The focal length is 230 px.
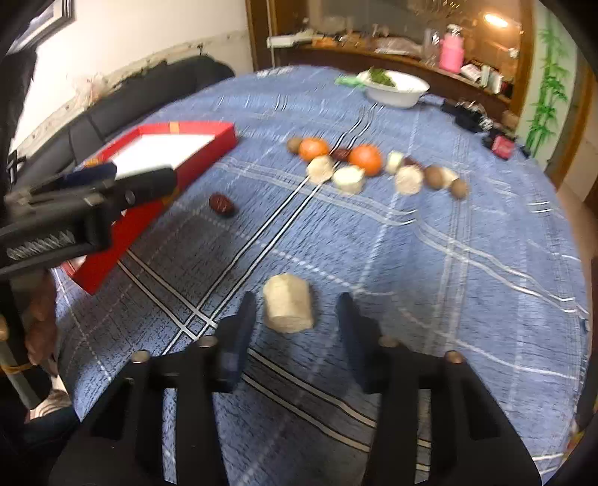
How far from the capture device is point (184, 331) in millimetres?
131

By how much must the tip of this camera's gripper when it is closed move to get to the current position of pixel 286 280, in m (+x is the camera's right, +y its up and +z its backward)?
(-0.007, 0.015, -0.005)

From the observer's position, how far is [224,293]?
14.9cm

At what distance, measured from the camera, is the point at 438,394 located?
0.056 meters

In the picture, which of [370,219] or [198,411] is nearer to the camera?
[198,411]

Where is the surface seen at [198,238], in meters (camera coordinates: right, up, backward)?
(-0.081, 0.004, -0.181)

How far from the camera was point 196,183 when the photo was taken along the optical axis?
0.759 ft

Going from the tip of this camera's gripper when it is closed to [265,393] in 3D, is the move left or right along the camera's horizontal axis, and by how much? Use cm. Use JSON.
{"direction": "left", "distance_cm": 1.8}

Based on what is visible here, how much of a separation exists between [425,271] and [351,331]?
97 millimetres

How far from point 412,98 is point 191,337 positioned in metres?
0.493

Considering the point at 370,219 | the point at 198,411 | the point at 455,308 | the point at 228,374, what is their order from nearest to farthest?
1. the point at 198,411
2. the point at 228,374
3. the point at 455,308
4. the point at 370,219

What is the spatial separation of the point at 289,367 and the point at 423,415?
0.281ft

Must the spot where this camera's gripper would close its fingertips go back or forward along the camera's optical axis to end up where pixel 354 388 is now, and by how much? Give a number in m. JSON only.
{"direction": "back", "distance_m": 0.023}

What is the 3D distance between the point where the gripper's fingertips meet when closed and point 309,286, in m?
0.023

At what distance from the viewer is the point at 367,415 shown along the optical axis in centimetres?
9.5

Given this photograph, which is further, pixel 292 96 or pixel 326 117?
pixel 292 96

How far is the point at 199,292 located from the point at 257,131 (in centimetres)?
24.9

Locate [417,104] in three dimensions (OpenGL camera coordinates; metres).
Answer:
(0.270, 0.308, -0.388)

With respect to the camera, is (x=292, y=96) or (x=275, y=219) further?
(x=292, y=96)

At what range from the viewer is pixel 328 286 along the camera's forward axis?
5.86 inches

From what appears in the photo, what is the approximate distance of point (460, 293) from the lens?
13.4 centimetres

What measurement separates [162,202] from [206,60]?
1340 mm

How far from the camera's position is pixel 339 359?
117mm

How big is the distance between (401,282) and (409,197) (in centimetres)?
9.7

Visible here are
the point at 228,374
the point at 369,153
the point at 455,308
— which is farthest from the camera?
the point at 369,153

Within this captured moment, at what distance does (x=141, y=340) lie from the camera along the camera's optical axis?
126mm

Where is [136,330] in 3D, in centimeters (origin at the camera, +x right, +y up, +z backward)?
(-11.6, -6.3, -13.0)
